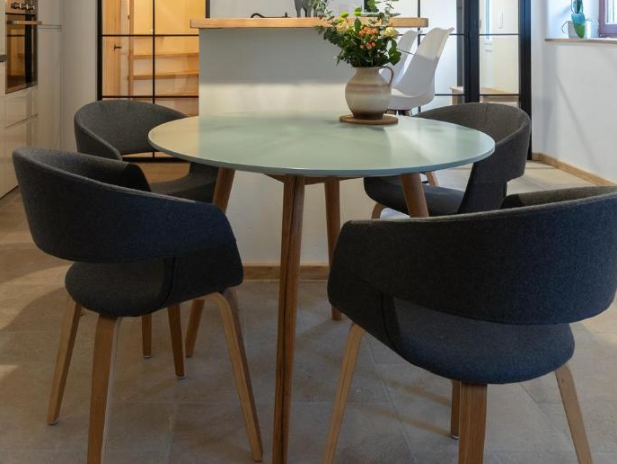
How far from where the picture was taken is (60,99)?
6.96m

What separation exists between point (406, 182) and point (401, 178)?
0.27 feet

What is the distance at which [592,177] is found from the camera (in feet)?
20.0

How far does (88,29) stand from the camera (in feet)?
23.0

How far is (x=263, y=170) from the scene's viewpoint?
1.73 m

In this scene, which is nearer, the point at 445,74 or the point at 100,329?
the point at 100,329

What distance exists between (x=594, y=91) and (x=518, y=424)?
4425 millimetres

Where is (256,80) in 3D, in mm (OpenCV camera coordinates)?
(-236, -686, 3524)

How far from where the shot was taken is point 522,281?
1.32m

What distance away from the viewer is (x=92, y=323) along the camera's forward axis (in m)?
2.98

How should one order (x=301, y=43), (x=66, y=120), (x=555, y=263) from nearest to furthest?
(x=555, y=263), (x=301, y=43), (x=66, y=120)

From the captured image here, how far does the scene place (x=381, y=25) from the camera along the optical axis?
2.47m

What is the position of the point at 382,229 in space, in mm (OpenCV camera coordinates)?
(133, -4, 1432)

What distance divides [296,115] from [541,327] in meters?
1.49

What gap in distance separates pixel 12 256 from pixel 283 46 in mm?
1717

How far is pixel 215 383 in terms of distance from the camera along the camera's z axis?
243cm

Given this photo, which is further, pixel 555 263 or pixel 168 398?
pixel 168 398

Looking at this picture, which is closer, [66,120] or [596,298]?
[596,298]

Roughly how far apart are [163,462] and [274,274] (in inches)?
68.4

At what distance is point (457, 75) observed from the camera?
23.8ft

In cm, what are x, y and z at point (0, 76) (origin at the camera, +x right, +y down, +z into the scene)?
(-197, -99, 488)

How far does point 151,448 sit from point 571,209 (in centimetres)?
125

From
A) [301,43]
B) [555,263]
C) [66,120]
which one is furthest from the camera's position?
[66,120]
